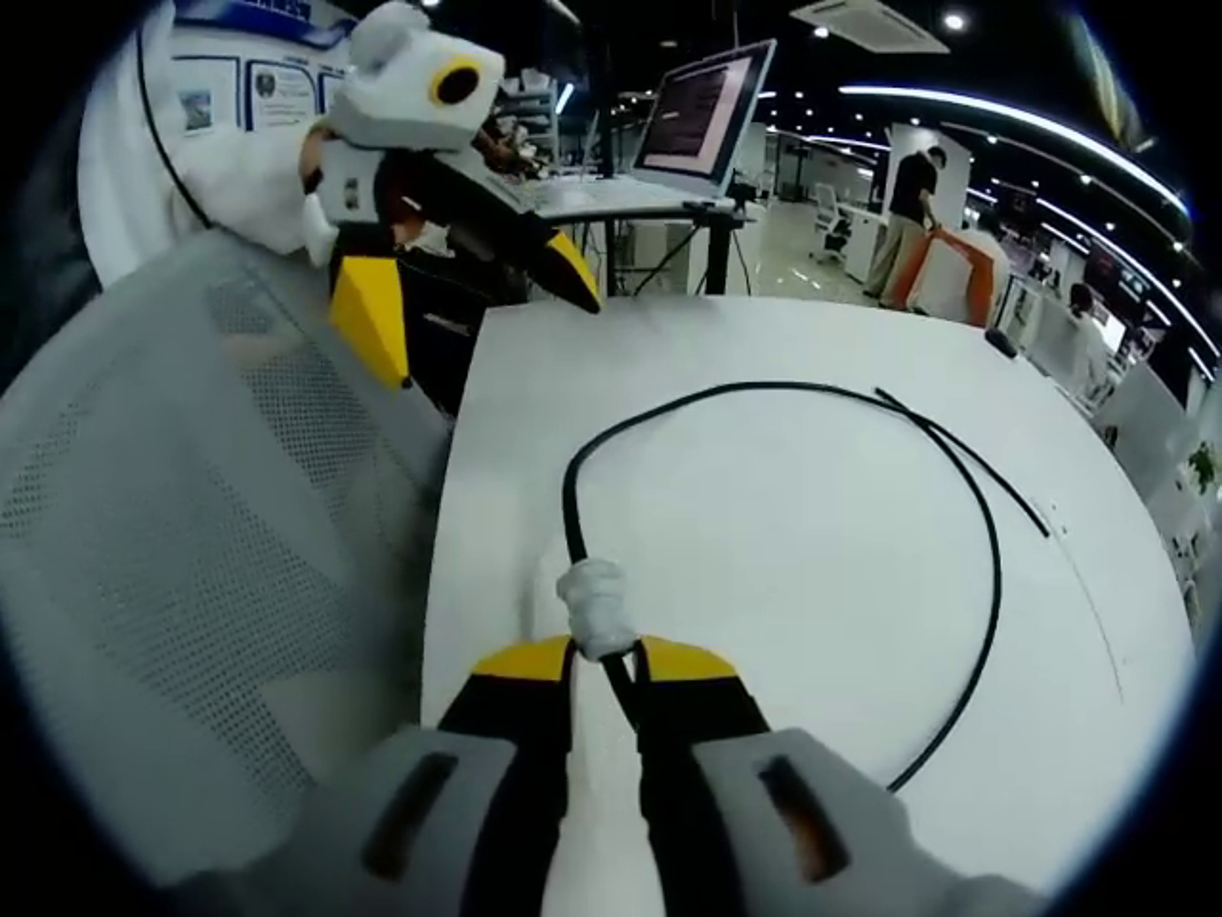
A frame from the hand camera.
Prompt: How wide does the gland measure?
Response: about 0.019 meters

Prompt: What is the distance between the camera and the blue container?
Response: I can't spot any blue container.

